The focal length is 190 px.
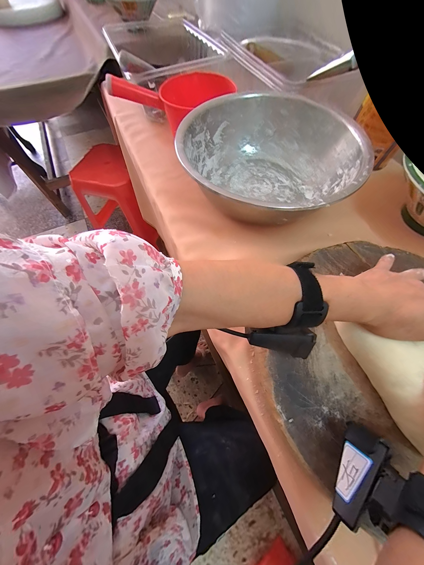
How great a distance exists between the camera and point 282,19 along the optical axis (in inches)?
25.89

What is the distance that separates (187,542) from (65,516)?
27.1cm

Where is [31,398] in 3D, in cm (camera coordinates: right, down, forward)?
(-8.5, 5.5, 9.1)

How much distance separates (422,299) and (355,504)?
0.646 feet

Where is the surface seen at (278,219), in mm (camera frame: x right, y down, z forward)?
(114, -109, 333)

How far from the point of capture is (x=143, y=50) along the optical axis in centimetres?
67.0

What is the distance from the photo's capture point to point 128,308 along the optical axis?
107 mm

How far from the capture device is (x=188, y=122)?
38.6cm

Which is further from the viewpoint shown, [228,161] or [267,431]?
[228,161]

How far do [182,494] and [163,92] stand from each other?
83.7 cm

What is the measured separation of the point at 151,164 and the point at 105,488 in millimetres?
579

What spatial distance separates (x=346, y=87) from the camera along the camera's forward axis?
1.589 feet

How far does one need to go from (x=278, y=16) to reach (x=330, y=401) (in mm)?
1118

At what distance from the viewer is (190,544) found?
290 mm

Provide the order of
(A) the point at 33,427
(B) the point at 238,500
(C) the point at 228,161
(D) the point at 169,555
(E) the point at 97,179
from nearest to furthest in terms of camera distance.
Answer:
(A) the point at 33,427, (D) the point at 169,555, (B) the point at 238,500, (C) the point at 228,161, (E) the point at 97,179

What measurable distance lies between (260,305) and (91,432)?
6.40 inches

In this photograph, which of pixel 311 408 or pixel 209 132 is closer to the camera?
pixel 311 408

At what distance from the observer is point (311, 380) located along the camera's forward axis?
0.238m

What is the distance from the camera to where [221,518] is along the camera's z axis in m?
0.335

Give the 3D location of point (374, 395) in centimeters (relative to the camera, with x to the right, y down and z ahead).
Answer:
(19.2, 13.4, 22.9)

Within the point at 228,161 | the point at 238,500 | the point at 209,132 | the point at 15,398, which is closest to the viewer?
the point at 15,398

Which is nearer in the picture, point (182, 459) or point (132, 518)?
point (132, 518)

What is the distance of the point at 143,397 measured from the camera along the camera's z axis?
1.116ft
